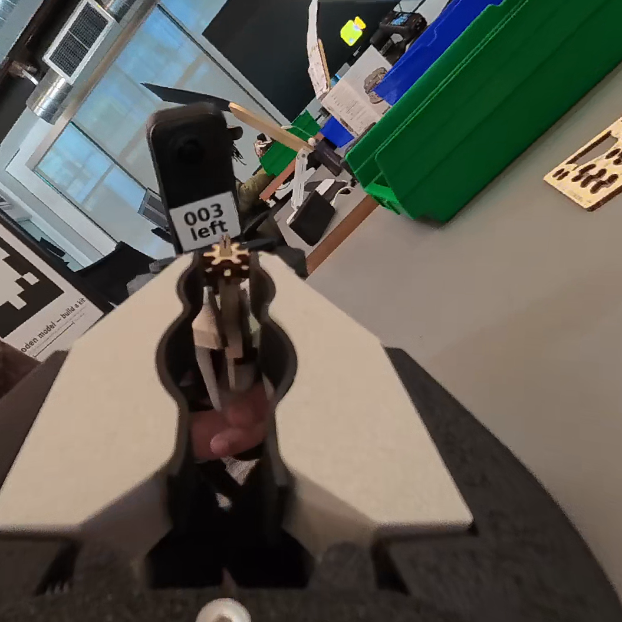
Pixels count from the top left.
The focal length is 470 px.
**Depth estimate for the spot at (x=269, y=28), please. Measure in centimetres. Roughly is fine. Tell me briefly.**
The spot at (x=269, y=28) is at a depth of 363cm.

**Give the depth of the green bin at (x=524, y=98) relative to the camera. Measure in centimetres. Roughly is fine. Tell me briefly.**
Relative to the camera, the green bin at (x=524, y=98) sits at a depth of 48cm.

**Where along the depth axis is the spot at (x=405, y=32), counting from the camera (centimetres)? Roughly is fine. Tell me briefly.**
The spot at (x=405, y=32) appears at a camera distance of 107cm.

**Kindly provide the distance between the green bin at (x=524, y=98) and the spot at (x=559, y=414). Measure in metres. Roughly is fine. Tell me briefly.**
The green bin at (x=524, y=98) and the spot at (x=559, y=414) are 0.35m apart.

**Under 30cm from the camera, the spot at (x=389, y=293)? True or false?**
False.

